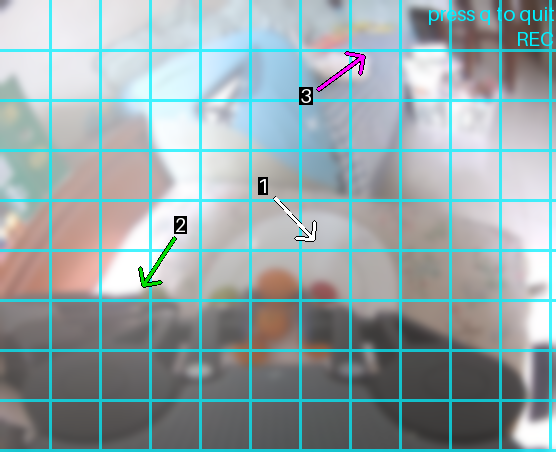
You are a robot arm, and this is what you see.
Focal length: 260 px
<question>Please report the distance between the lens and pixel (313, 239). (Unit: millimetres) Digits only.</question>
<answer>286</answer>
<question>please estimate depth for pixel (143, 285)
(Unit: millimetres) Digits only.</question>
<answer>339</answer>
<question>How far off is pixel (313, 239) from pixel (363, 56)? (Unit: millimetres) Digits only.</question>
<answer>524</answer>
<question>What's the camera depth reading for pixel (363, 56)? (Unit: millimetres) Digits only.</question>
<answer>500</answer>
